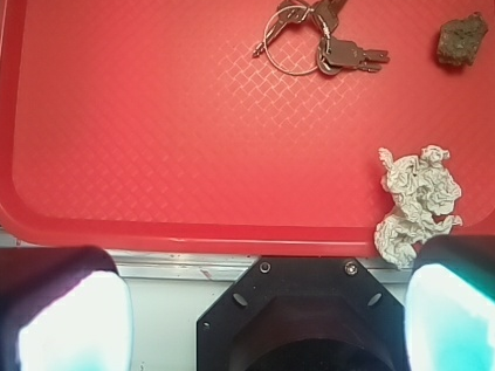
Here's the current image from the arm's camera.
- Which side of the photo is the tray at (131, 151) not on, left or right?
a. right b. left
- a. right
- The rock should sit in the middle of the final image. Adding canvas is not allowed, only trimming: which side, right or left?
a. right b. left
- b. left
